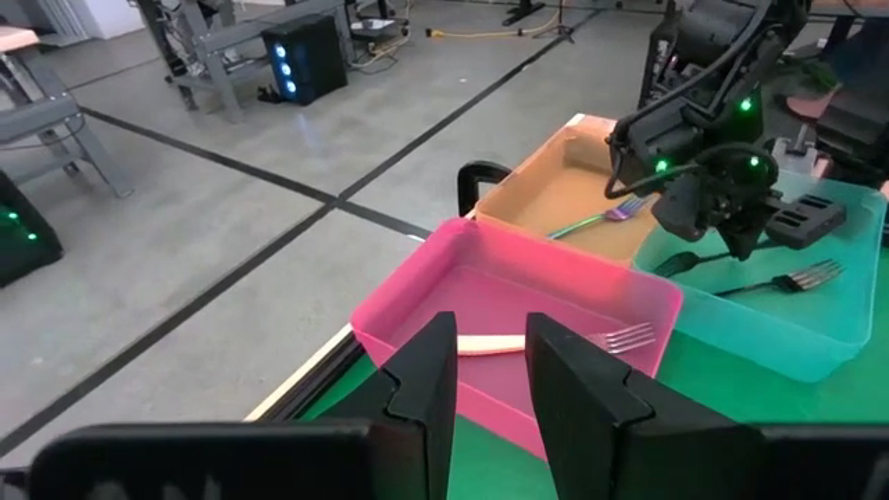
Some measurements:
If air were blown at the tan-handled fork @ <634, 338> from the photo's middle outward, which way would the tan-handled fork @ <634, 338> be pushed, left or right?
right
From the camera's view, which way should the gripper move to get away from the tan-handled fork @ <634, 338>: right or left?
left
